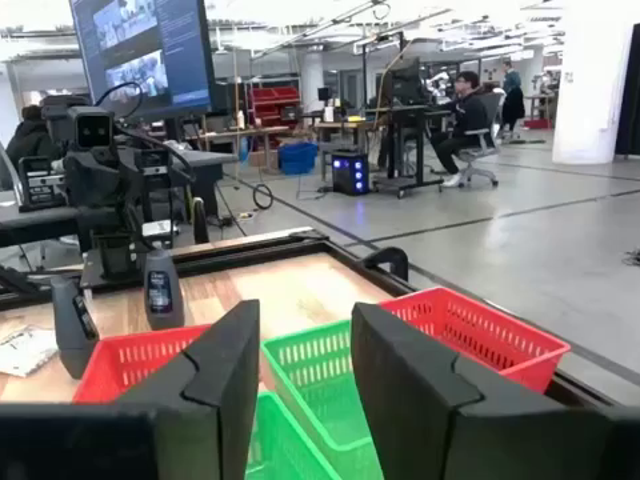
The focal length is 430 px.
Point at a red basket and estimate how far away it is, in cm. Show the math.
Position in the image: (482, 332)
Endpoints: (402, 297), (554, 368)
Size in the image = √((554 − 402)² + (368 − 297)²) = 168 px
Real size ≈ 15.4 cm
Distance from the camera = focal length × real size / size in the image = 430 × 15.4 / 168 = 39.4 cm
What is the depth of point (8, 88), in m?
5.216
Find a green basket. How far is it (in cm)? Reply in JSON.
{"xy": [310, 360], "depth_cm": 42.2}
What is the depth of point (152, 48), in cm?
110.4
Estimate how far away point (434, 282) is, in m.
2.825
